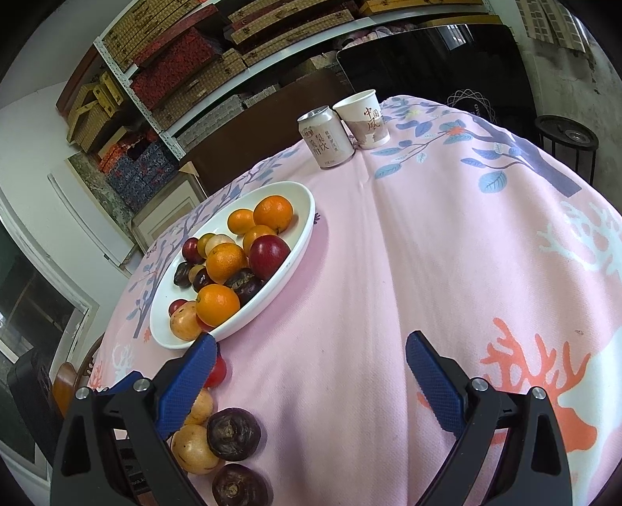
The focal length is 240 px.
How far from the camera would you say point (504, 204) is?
0.492ft

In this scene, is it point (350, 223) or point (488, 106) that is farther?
point (488, 106)

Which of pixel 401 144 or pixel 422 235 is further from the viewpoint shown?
pixel 401 144

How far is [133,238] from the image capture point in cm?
130.6

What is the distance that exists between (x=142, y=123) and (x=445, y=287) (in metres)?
1.990

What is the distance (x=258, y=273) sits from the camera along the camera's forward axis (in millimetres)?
210

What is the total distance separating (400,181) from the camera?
0.244 m

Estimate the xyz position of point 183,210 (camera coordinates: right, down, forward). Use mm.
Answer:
(-697, -239, 1184)

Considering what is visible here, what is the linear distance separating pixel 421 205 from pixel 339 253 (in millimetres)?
89

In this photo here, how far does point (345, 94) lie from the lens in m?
0.910

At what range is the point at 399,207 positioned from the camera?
8.51 inches

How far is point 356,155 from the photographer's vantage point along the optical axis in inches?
13.97

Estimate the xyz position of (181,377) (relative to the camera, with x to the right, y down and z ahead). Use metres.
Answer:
(-0.049, 0.046, 0.072)

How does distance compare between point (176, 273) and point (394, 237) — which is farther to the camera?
point (176, 273)

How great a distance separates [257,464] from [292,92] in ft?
3.864

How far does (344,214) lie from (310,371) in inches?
6.57

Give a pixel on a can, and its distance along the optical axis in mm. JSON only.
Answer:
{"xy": [325, 138], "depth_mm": 330}

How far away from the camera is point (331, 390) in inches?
5.36
